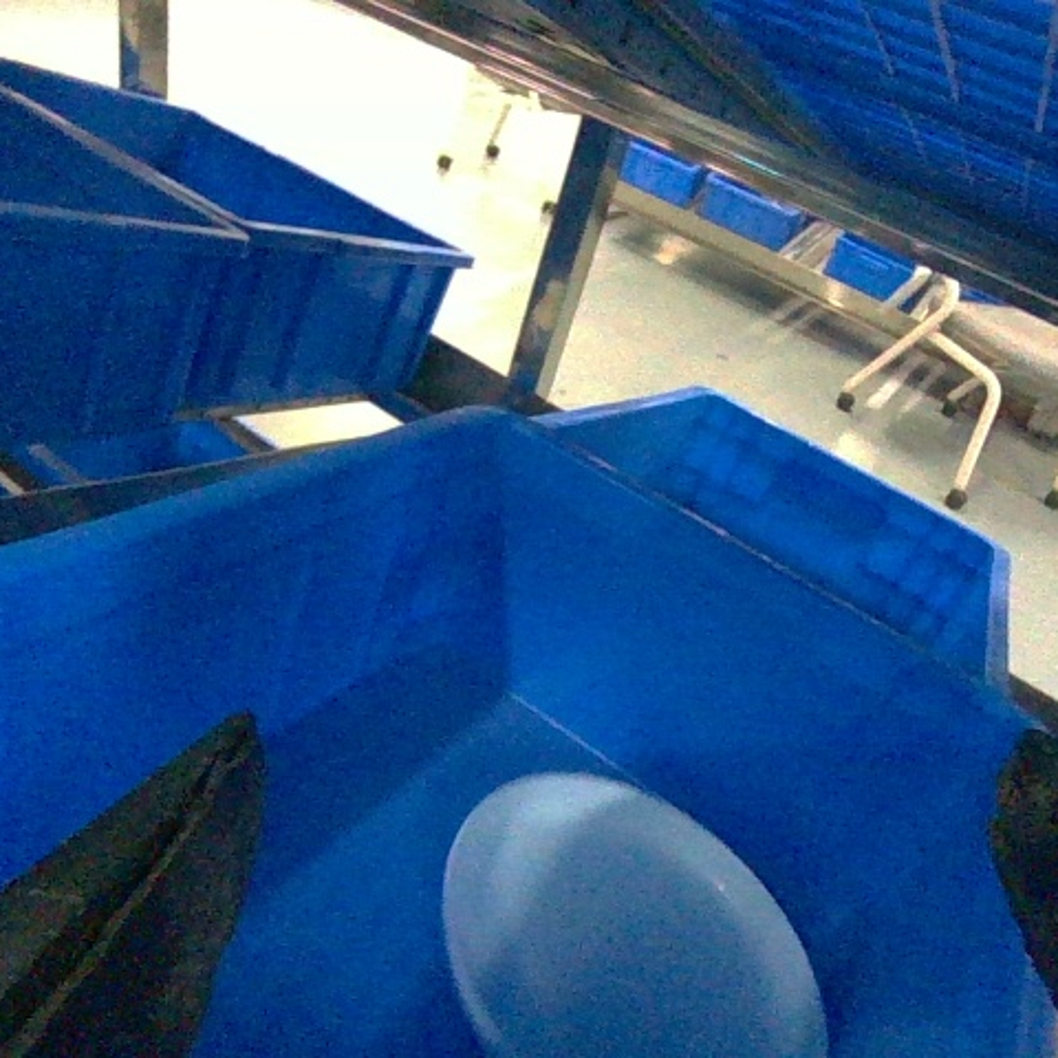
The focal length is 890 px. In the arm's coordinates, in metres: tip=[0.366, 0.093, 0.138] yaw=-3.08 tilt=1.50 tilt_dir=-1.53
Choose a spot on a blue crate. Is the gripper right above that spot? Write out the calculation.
Blue crate: pixel (446, 611)
Going straight down, the gripper lands: below the picture
Error right in the picture ≈ -0.005 m
Error up in the picture ≈ 0.347 m
Picture right, in the arm's axes = (cos(yaw), sin(yaw)) = (cos(-3.08), sin(-3.08)) = (-0.998, -0.062)
Picture up, in the arm's axes = (-sin(yaw), cos(yaw)) = (0.062, -0.998)
Move = error right × picture right + error up × picture up = -0.005 × (-0.998, -0.062) + 0.347 × (0.062, -0.998) = (0.027, -0.346) m
New position = tip + move = (0.366, 0.093) + (0.027, -0.346) = (0.393, -0.253) m
Length of the move = √(0.027² + (-0.346)²) = 0.347 m
Lined up (within 0.02 m)? 0.347 ≥ 0.02, so no
